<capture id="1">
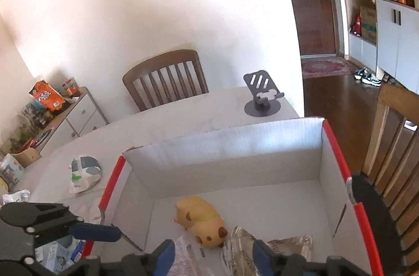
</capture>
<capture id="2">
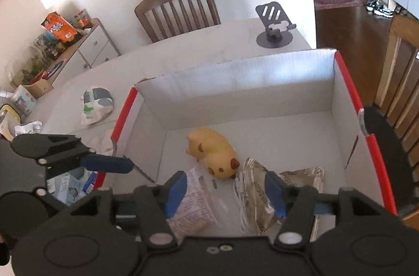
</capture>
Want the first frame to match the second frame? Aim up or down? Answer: down
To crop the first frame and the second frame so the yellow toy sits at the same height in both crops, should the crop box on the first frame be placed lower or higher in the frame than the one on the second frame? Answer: lower
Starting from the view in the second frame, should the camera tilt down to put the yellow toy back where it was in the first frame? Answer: no
